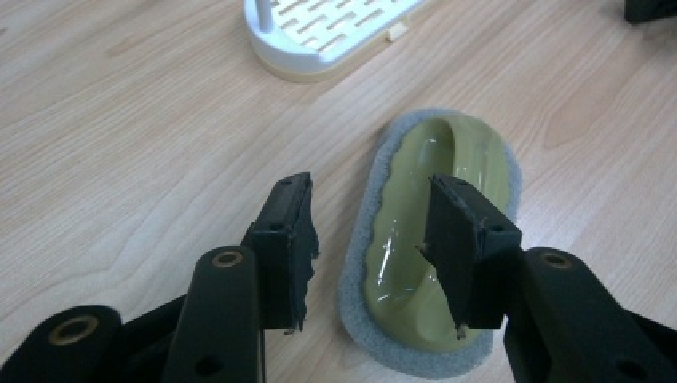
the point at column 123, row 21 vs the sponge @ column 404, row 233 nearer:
sponge @ column 404, row 233
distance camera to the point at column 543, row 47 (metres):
0.238
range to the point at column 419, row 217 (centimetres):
16.1
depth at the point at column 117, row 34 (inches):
8.5
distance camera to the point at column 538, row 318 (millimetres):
61
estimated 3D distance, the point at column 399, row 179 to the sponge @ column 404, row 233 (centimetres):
2.8
